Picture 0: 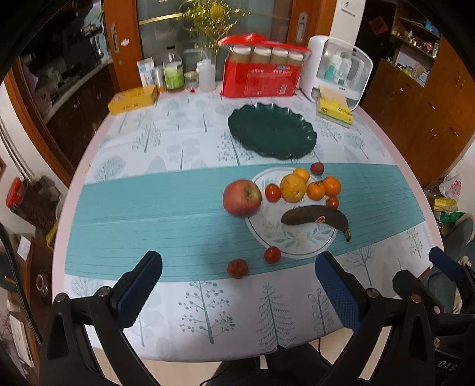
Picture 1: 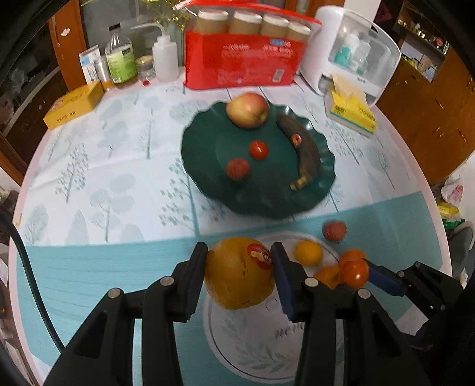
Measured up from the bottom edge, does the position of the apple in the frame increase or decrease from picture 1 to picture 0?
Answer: Decrease.
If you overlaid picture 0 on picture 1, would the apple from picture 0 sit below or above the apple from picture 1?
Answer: Below.
